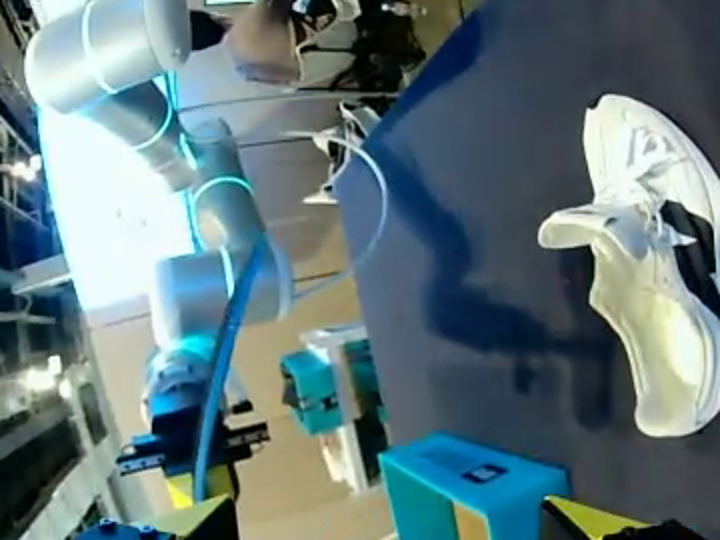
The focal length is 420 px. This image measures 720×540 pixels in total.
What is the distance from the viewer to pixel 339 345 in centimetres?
185.3

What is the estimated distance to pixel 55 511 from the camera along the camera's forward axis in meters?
3.672

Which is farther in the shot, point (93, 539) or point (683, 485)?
point (683, 485)

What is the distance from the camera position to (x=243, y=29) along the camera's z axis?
1766mm

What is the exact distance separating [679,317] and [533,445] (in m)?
0.370

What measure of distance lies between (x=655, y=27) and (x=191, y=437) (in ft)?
1.806

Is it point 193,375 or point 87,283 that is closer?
point 193,375

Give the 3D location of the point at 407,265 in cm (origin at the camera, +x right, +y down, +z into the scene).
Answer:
(9.2, -1.0, 83.2)

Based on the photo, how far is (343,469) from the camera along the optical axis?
6.192 ft

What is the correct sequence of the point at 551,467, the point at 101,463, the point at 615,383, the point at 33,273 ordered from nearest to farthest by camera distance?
the point at 615,383, the point at 551,467, the point at 33,273, the point at 101,463

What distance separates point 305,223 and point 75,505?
5.276 metres

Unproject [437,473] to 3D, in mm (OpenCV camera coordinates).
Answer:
(116, 306, 582)

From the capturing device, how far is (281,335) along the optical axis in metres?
2.390

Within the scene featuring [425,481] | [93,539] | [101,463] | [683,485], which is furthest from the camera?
[101,463]

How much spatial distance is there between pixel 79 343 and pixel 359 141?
5877 millimetres

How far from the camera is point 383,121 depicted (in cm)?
82.8

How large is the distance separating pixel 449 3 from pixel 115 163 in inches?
64.95

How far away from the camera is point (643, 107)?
0.278 m

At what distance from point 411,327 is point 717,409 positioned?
65.8 centimetres

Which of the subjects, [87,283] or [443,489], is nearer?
[443,489]

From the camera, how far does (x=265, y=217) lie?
2271 millimetres

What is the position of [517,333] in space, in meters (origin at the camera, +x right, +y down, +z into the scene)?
(0.214, 0.082, 0.545)

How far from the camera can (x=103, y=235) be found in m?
1.718
